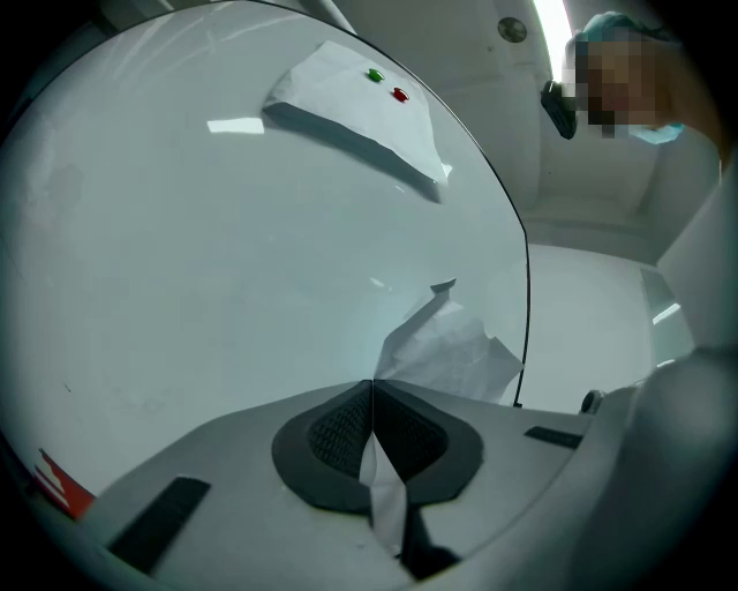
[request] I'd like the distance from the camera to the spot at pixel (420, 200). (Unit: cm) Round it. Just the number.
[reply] 17
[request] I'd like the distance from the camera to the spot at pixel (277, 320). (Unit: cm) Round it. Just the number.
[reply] 9
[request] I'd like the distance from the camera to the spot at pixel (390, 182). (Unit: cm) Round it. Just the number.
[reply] 15
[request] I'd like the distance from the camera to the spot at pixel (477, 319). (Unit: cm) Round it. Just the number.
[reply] 19
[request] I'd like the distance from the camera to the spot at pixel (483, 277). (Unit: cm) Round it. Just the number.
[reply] 23
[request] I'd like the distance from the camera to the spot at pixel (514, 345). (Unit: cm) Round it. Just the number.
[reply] 30
